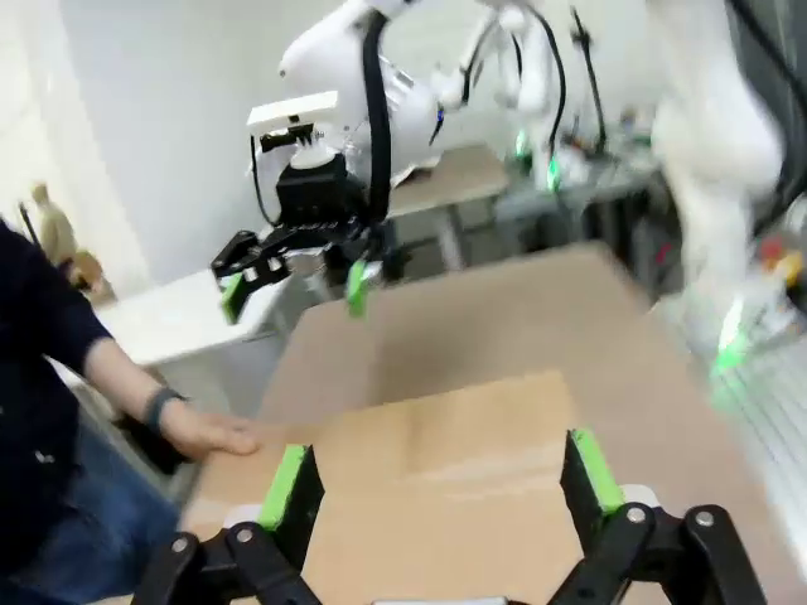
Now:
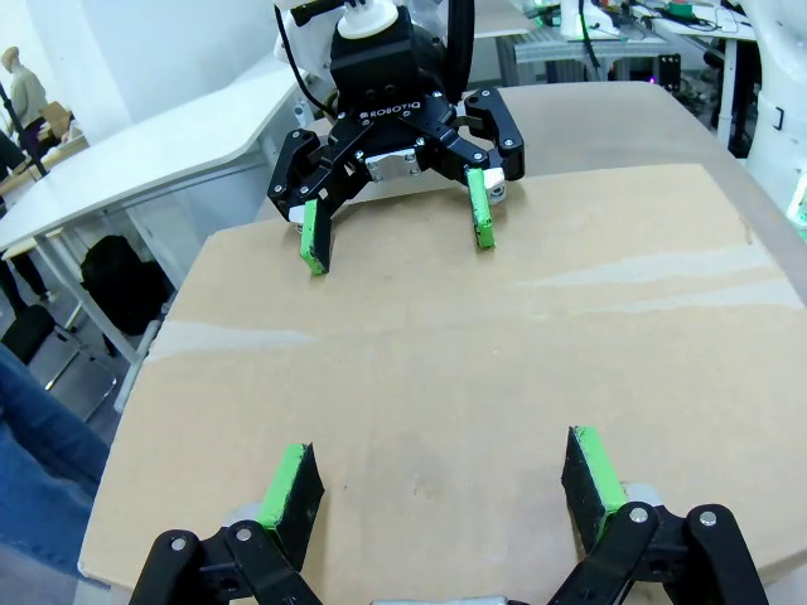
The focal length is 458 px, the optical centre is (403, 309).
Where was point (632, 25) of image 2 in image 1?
[603, 165]
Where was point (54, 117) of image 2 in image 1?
[86, 266]
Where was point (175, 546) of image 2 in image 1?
on the gripper
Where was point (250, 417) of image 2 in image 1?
hidden
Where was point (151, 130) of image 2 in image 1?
[172, 298]
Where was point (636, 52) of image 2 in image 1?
[604, 196]
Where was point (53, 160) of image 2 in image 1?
hidden
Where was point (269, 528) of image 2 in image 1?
on the gripper
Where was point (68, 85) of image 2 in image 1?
[95, 241]
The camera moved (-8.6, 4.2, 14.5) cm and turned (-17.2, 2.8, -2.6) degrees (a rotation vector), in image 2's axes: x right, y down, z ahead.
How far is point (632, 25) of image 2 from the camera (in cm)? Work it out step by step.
Match in image 1: (603, 165)
Lens distortion: too large to triangulate
Estimated depth ≈ 135.9 cm
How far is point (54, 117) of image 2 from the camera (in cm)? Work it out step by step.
Match in image 1: (86, 266)
Lens distortion: too large to triangulate
Estimated depth ≈ 155.8 cm
